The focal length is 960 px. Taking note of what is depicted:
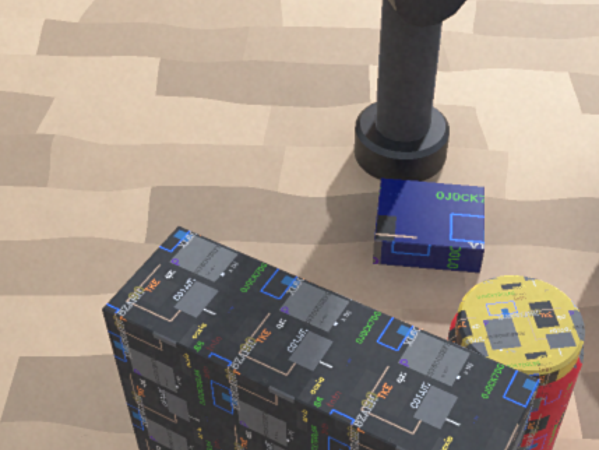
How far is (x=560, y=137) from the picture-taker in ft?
2.71

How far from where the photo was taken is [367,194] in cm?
77.9

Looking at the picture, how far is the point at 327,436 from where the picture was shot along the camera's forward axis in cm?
43.4

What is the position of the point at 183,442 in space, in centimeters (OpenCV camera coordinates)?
(-6.3, 11.8, 51.9)

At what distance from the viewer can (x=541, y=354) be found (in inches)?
20.27

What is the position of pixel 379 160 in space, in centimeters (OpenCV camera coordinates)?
(6.4, -5.2, 77.0)

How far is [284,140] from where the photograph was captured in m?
0.83

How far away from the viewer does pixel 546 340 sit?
52.1 centimetres

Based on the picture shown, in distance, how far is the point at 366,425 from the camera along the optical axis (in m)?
0.42

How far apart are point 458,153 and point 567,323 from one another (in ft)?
1.01

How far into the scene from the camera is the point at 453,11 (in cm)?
68.0

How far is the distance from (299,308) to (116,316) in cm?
8.8
